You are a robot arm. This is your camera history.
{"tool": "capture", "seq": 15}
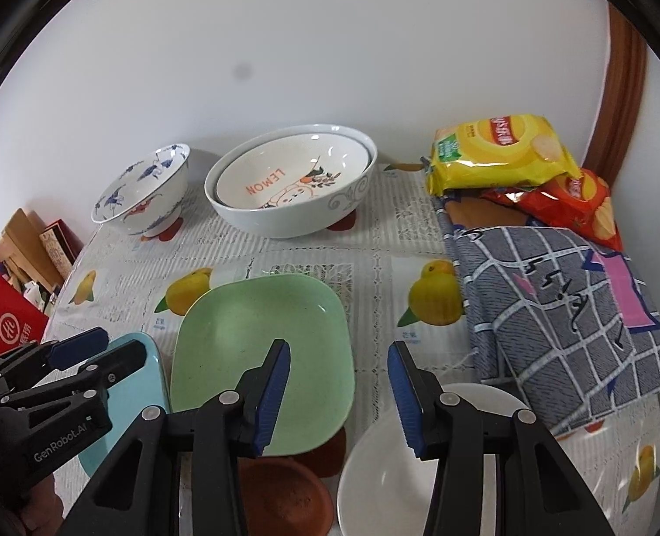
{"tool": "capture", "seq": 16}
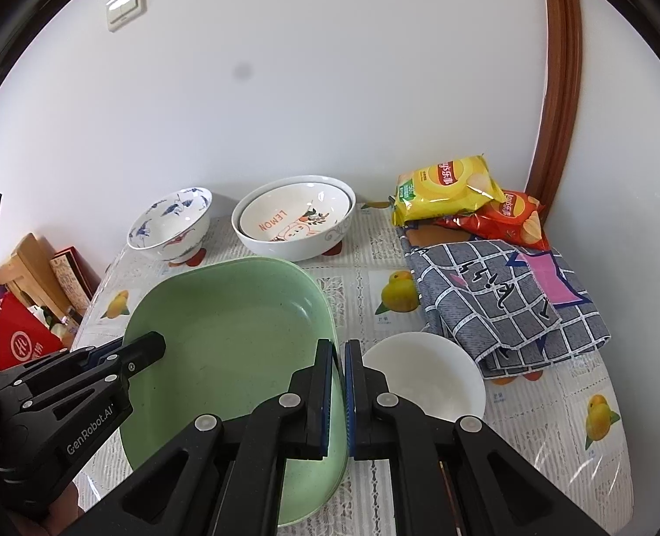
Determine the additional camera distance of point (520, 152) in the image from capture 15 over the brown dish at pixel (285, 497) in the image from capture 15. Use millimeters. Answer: ~83 millimeters
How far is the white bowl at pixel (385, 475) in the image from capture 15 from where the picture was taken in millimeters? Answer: ~120 millimeters
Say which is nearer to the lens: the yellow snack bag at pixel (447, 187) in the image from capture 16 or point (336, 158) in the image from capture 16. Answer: The yellow snack bag at pixel (447, 187) in the image from capture 16
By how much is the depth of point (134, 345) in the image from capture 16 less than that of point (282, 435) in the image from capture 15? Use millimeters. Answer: 29 millimeters
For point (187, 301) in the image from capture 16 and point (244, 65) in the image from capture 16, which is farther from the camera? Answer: Point (244, 65) in the image from capture 16
